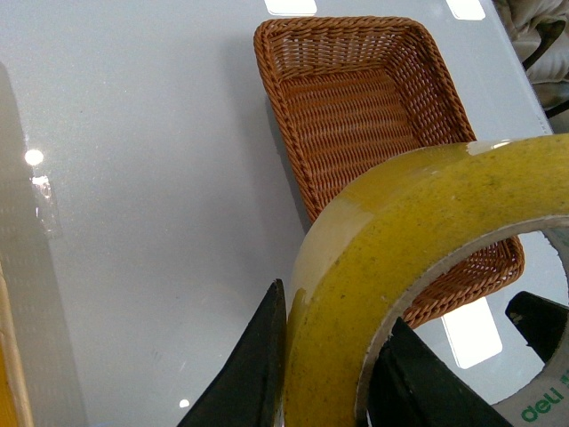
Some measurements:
- What is the distance between the camera and the yellowish roll at (418, 222) (millimeters)? Digits only.
= 66
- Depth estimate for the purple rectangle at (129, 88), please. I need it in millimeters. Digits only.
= purple rectangle not found
- Estimate the distance between the camera and the spot at (66, 234). I need it in millimeters. Digits only.
= 313
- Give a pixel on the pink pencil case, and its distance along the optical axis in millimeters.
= can't see any pink pencil case
